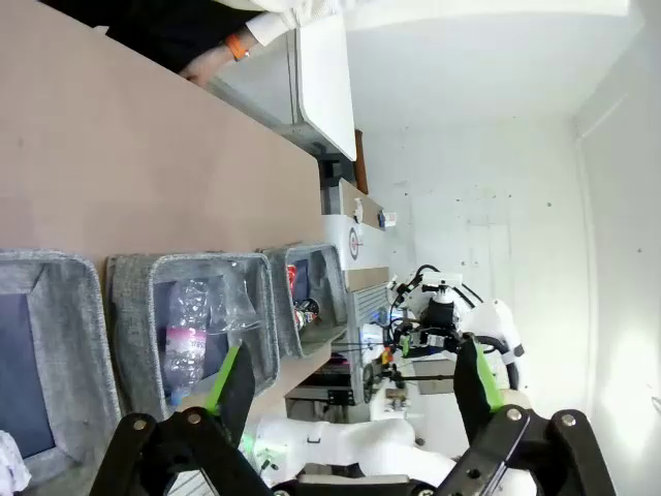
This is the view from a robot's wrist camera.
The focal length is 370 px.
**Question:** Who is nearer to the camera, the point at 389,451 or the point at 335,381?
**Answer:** The point at 389,451.

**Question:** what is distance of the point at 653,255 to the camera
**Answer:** 184 cm.

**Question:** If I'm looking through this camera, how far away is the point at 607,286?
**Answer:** 262 cm.

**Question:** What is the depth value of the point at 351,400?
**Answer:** 197 cm.

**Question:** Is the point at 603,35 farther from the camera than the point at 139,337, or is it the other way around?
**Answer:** The point at 603,35.

